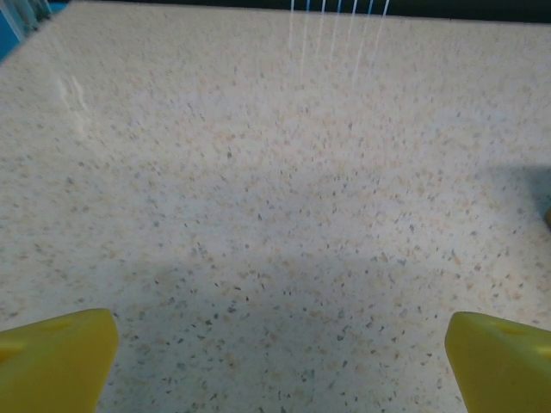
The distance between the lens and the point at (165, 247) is 185 millimeters.
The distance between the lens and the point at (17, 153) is 228 millimeters.
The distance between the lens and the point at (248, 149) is 236 millimeters.
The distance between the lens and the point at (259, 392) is 141 millimeters.
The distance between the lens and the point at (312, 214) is 201 millimeters.
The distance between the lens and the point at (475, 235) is 195 millimeters.
